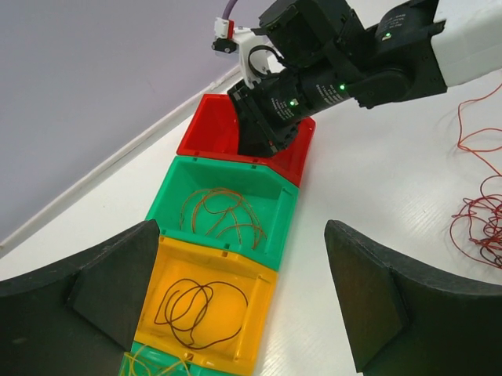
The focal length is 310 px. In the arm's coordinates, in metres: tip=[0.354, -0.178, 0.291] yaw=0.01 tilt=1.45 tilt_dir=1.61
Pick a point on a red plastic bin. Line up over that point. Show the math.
Red plastic bin: pixel (212, 136)
Spot straight below the gripper: (300, 319)
Gap right in the picture ≈ -0.116 m
Gap up in the picture ≈ 0.279 m
Picture right, in the arm's axes = (cos(yaw), sin(yaw)) = (cos(0.01), sin(0.01)) = (1.000, 0.010)
Picture up, in the arm's axes = (-sin(yaw), cos(yaw)) = (-0.010, 1.000)
Move = gap right × picture right + gap up × picture up = -0.116 × (1.000, 0.010) + 0.279 × (-0.010, 1.000) = (-0.119, 0.278) m
New position = tip + move = (0.354, -0.178) + (-0.119, 0.278) = (0.235, 0.100) m
Length of the move = √((-0.119)² + 0.278²) = 0.302 m
Lined up already (within 0.02 m)? 0.302 ≥ 0.02, so no
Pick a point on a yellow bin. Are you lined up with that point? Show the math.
Yellow bin: pixel (208, 299)
Spot straight below the gripper: (300, 319)
Gap right in the picture ≈ -0.119 m
Gap up in the picture ≈ 0.028 m
Picture right, in the arm's axes = (cos(yaw), sin(yaw)) = (cos(0.01), sin(0.01)) = (1.000, 0.010)
Picture up, in the arm's axes = (-sin(yaw), cos(yaw)) = (-0.010, 1.000)
Move = gap right × picture right + gap up × picture up = -0.119 × (1.000, 0.010) + 0.028 × (-0.010, 1.000) = (-0.119, 0.027) m
New position = tip + move = (0.354, -0.178) + (-0.119, 0.027) = (0.235, -0.151) m
Length of the move = √((-0.119)² + 0.027²) = 0.122 m
Lined up (within 0.02 m)? 0.122 ≥ 0.02, so no
